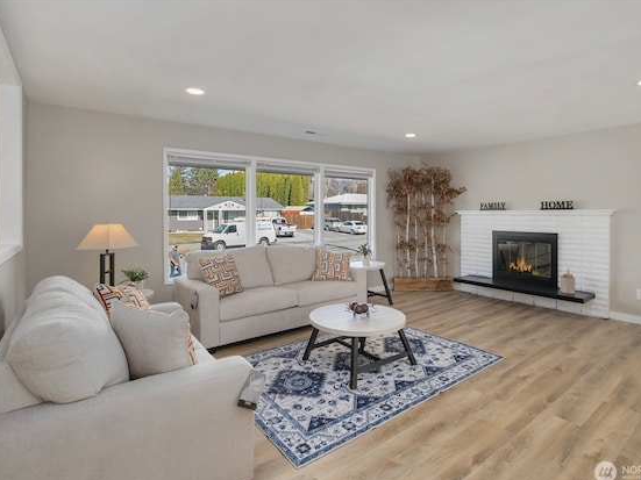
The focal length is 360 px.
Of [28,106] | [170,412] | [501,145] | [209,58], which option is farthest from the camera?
[501,145]

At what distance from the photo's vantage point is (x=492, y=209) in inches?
220

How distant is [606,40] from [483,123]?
6.66 feet

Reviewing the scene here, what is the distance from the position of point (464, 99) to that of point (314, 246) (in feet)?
8.50

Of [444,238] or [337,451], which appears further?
[444,238]

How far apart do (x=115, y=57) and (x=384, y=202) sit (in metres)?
4.42

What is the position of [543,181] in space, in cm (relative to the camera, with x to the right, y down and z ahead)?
(319, -83, 502)

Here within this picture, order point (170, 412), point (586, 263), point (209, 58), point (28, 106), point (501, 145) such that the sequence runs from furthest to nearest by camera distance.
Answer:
point (501, 145) > point (586, 263) > point (28, 106) > point (209, 58) > point (170, 412)

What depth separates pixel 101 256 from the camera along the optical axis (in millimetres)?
3444

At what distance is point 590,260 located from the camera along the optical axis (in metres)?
4.55

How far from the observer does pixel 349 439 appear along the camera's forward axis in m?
2.09

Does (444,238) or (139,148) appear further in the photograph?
(444,238)

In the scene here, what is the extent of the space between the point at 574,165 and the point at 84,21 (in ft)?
17.8

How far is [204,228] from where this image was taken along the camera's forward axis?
4547 mm

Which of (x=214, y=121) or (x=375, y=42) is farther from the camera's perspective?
(x=214, y=121)

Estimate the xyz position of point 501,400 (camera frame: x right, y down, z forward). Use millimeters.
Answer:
(1295, 1144, 2505)

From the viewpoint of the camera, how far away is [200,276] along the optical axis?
3.87m

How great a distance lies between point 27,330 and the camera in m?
1.32

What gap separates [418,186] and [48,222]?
503 cm

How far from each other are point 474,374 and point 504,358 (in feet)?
1.71

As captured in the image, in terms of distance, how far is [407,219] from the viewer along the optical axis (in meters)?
6.07

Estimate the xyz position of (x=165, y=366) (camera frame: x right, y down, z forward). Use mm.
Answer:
(-709, 583, 1654)

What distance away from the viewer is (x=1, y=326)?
2.21 metres
